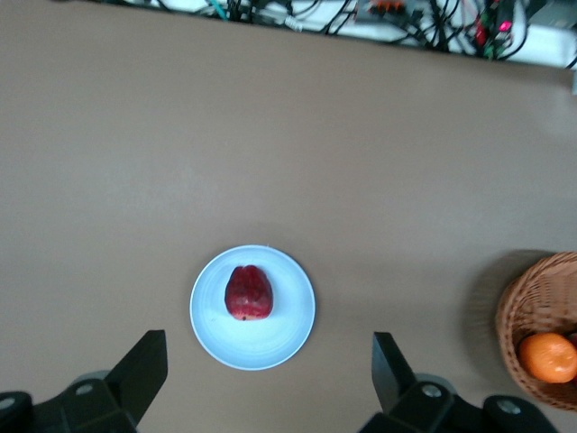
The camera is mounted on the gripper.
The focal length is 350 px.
If a robot planned a grasp for the plate at pixel x=251, y=345 assuming it was the size of the dark red apple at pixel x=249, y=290, would it underestimate or overestimate the object's width? -> Underestimate
Should a claim that the plate at pixel x=251, y=345 takes up more space than the dark red apple be corrected? -> No
